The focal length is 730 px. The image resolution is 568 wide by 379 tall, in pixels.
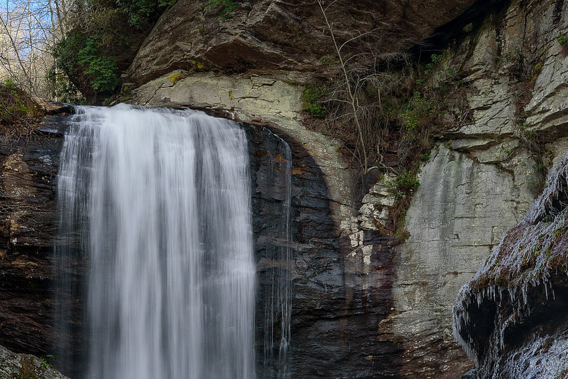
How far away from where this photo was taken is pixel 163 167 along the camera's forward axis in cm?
1525

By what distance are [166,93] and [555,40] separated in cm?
939

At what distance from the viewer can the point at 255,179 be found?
52.5ft

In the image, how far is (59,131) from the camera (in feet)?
50.0

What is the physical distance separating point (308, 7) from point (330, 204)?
4560mm

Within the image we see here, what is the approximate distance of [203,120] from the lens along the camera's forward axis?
53.3 ft

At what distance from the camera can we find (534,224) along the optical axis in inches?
376

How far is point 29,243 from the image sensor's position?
1423 centimetres

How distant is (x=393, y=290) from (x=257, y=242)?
306 cm

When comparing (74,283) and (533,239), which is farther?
(74,283)

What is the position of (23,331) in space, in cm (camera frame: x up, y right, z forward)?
(-274, -493, 1432)

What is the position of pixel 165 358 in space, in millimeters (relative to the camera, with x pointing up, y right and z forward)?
(-3328, -2278, 14337)

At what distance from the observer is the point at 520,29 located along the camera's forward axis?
15.7 metres

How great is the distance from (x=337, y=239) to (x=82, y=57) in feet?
30.8

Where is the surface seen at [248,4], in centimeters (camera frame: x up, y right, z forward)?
(432, -77, 1746)

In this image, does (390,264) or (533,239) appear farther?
(390,264)

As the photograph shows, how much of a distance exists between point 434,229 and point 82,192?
7.19 meters

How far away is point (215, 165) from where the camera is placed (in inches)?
617

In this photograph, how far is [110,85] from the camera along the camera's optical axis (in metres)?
20.5

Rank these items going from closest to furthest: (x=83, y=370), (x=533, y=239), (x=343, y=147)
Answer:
(x=533, y=239)
(x=83, y=370)
(x=343, y=147)

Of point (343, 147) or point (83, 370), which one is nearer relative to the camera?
point (83, 370)

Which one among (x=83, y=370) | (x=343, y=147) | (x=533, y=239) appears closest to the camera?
(x=533, y=239)

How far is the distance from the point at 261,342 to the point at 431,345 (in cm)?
349
